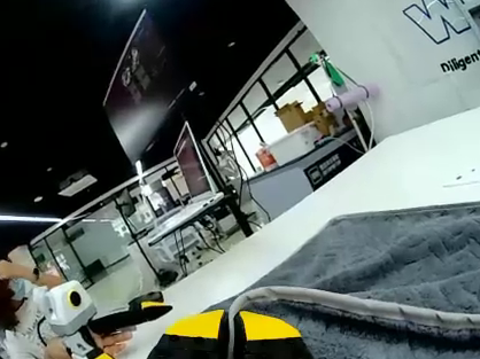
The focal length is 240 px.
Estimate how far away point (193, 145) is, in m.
0.761
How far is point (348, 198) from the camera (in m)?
0.486
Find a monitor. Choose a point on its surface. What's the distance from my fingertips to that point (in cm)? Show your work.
Where the fingertips would meet: pixel (252, 294), depth ~ 12.8 cm
Monitor: pixel (192, 168), depth ~ 85.9 cm
Forward = object depth - fingertip depth = 85.9 - 12.8 = 73.1 cm
Right of the fingertips ~ -15.7 cm
Down from the fingertips ~ -15.9 cm
Straight-line distance = sqrt(forward**2 + right**2 + down**2) = sqrt(73.1**2 + (-15.7)**2 + (-15.9)**2) = 76.4 cm
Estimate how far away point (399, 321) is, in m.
0.131
